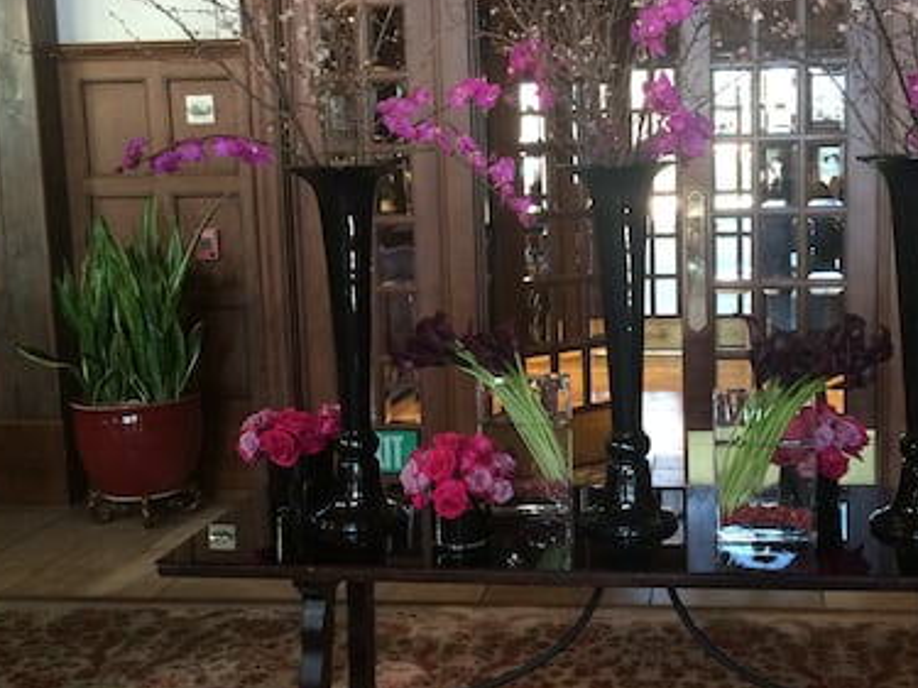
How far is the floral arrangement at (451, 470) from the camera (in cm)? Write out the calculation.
Edges: (400, 475), (515, 475)
Actual size ≈ 19.5 cm
Size in pixels = 515 - 400 = 115 px
Focal length ≈ 1190 px
Distance = focal length * actual size / size in pixels = 1190 * 19.5 / 115 = 201.8 cm
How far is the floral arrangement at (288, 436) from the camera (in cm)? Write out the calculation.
Edges: (236, 440), (339, 433)
Actual size ≈ 18.8 cm
Size in pixels = sqrt((339 - 236)^2 + (440 - 433)^2) = 103 px
Distance = focal length * actual size / size in pixels = 1190 * 18.8 / 103 = 217.2 cm
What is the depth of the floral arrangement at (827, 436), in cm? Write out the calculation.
Edges: (789, 422), (860, 460)
Actual size ≈ 14.3 cm
Size in pixels = sqrt((860 - 789)^2 + (460 - 422)^2) = 81 px
Distance = focal length * actual size / size in pixels = 1190 * 14.3 / 81 = 210.1 cm
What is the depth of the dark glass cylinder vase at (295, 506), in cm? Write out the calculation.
Edges: (304, 456), (303, 559)
Actual size ≈ 18.9 cm
Size in pixels = sqrt((304 - 303)^2 + (559 - 456)^2) = 103 px
Distance = focal length * actual size / size in pixels = 1190 * 18.9 / 103 = 218.4 cm
